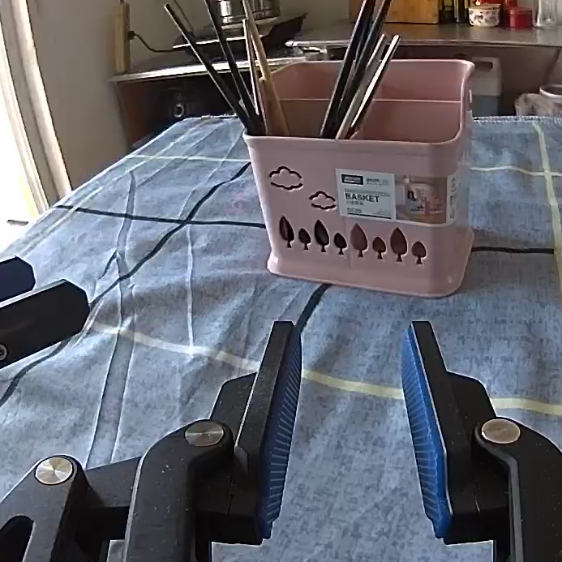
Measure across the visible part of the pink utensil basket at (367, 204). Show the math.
True span ≈ 14.4 cm
Edge pixels: (254, 176), (467, 178)
Span in the image = √((467 − 254)² + (178 − 176)²) = 213 px
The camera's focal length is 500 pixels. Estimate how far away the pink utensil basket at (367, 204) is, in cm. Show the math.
Depth = focal length × true span ÷ span in the image = 500 × 14.4 ÷ 213 = 33.8 cm
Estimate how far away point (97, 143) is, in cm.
147.9
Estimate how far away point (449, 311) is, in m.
0.313
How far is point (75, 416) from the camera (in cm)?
24.9
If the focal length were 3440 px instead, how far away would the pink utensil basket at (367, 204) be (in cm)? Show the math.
Depth = focal length × true span ÷ span in the image = 3440 × 14.4 ÷ 213 = 232.6 cm
